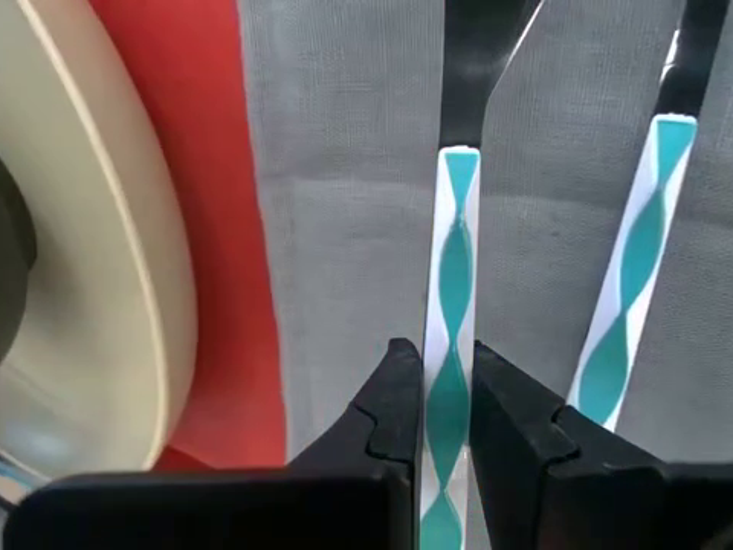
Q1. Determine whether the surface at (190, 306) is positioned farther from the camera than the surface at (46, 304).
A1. no

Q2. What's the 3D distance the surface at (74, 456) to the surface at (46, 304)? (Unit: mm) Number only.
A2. 66

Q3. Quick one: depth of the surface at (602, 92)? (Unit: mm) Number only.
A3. 78

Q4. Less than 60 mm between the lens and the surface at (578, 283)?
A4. no

